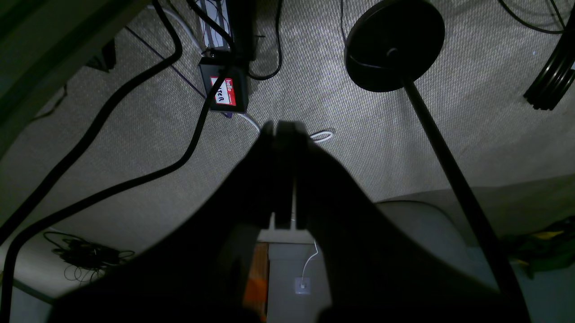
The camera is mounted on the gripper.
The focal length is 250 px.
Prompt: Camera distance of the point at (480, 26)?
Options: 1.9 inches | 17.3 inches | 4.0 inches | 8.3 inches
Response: 17.3 inches

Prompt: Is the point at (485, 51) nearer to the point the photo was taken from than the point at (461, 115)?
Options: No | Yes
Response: Yes

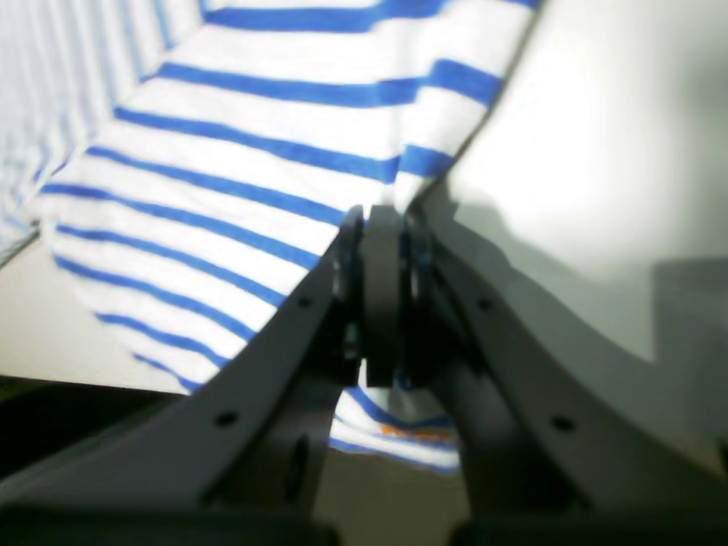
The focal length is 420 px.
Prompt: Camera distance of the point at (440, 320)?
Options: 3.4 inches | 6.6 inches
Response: 3.4 inches

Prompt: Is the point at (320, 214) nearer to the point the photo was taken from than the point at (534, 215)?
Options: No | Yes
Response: No

